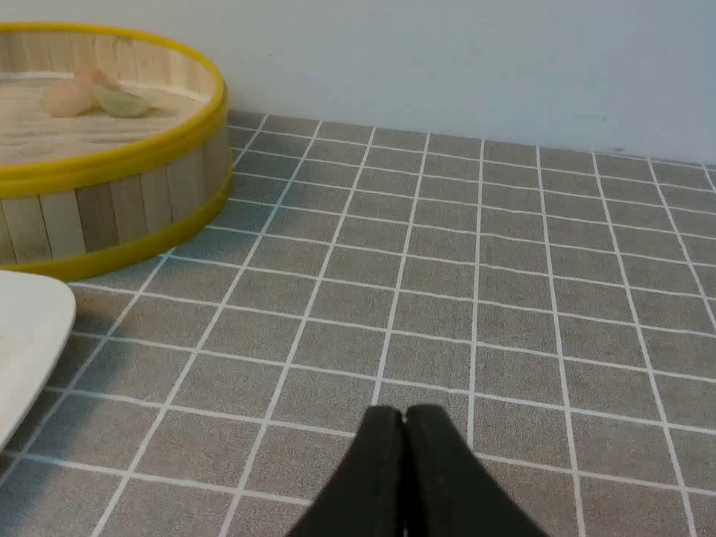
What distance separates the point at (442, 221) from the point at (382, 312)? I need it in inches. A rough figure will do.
4 inches
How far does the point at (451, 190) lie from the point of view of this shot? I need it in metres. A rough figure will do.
0.49 metres
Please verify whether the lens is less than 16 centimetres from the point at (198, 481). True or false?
False
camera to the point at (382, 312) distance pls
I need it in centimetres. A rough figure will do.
37 centimetres
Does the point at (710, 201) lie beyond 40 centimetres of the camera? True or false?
True
